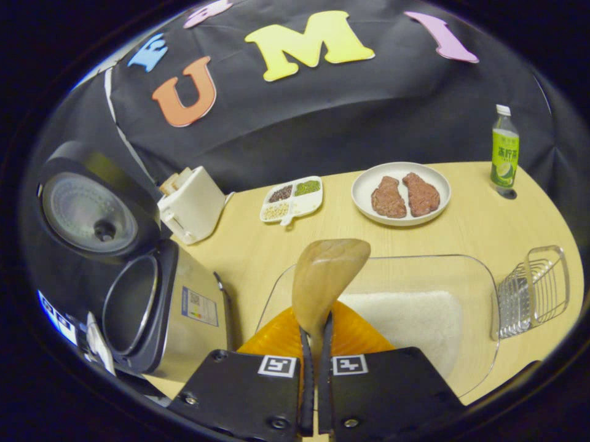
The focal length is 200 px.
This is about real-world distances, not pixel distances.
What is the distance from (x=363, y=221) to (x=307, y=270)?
0.30 m

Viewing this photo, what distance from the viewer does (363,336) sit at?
8.5cm

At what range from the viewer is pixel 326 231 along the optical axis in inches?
14.96

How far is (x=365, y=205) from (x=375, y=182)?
0.330 ft

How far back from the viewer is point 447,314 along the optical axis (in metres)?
0.17

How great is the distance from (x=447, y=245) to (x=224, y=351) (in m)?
0.33

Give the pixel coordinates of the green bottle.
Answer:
[504, 150]

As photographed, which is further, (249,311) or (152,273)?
(249,311)

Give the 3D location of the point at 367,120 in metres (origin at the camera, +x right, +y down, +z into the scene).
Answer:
(0.213, -0.351, 0.497)

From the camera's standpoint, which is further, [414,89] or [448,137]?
[448,137]

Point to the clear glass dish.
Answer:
[471,270]

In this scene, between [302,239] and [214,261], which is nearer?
[302,239]

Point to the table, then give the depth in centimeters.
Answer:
(471, 227), 23.7 centimeters

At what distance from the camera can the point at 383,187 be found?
0.40 metres

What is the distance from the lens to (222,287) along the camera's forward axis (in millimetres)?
286

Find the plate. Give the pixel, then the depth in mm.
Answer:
(401, 195), 361 mm

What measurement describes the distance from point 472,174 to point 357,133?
37.1cm

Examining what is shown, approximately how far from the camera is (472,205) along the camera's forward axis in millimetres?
264

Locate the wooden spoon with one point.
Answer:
(325,279)

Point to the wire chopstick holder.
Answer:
(536, 291)

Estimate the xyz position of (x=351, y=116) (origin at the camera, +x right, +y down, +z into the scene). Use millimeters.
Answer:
(163, -364, 502)

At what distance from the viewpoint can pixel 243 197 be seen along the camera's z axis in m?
0.65

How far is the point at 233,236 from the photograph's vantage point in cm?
49.4
